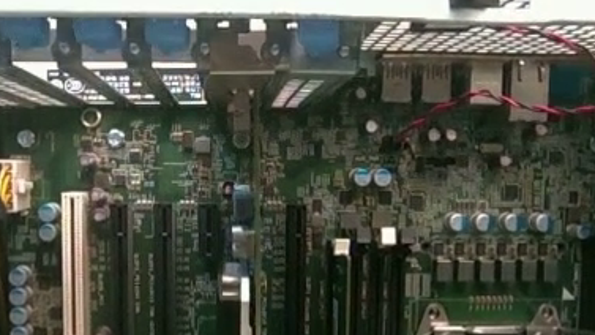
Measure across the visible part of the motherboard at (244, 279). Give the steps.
True size ≈ 27.1 cm
Endpoints: (10, 279), (580, 279)
Size in the image = 580 − 10 = 570 px
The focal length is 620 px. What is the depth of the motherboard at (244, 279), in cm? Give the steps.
Depth = focal length × true size ÷ size in the image = 620 × 27.1 ÷ 570 = 29.5 cm
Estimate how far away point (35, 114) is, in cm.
28.7
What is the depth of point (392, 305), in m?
0.30
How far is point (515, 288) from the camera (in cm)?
29.9
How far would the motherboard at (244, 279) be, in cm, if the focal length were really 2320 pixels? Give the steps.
Depth = focal length × true size ÷ size in the image = 2320 × 27.1 ÷ 570 = 110.3 cm
